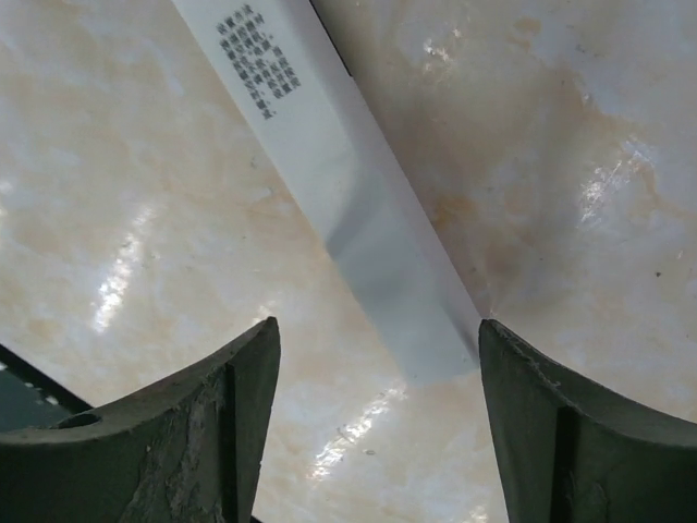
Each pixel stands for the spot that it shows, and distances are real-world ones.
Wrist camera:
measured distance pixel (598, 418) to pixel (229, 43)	0.126 m.
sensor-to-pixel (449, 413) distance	0.194 m.
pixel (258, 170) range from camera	0.173 m.
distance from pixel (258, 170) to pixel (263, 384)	0.080 m.
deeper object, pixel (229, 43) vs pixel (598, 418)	Pixel (229, 43).
